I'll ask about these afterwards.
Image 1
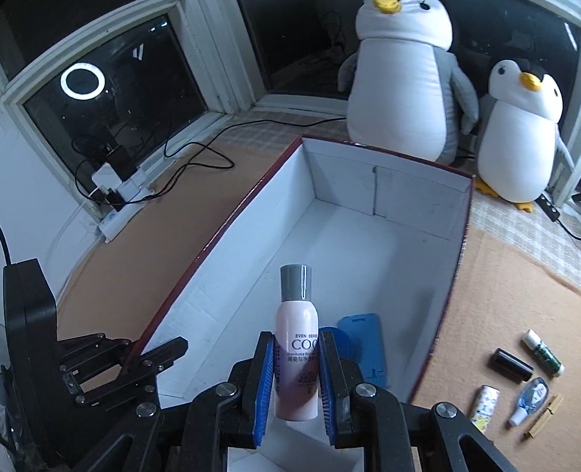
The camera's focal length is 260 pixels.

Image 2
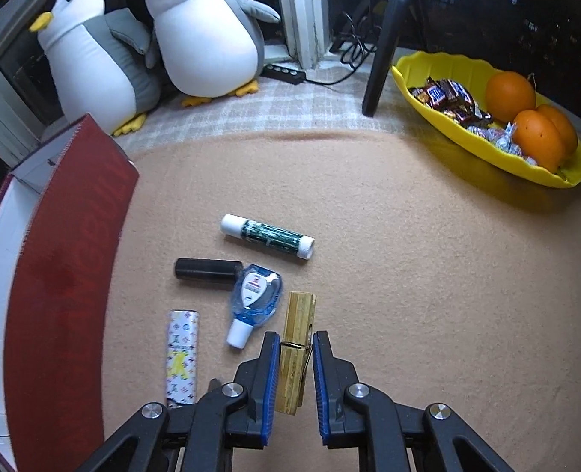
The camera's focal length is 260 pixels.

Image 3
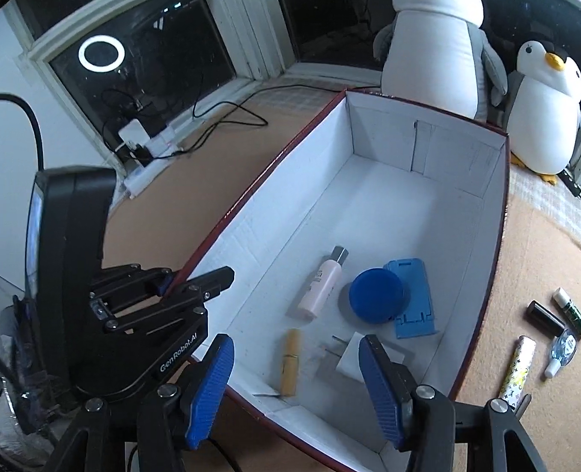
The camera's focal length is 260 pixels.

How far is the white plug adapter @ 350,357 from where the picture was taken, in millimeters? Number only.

186

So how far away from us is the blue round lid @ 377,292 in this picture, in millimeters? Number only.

219

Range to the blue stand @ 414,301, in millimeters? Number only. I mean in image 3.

214

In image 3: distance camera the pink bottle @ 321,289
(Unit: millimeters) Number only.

231

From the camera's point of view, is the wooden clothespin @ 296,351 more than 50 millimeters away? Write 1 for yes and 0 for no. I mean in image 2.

1

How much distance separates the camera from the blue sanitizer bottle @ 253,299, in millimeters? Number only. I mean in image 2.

164

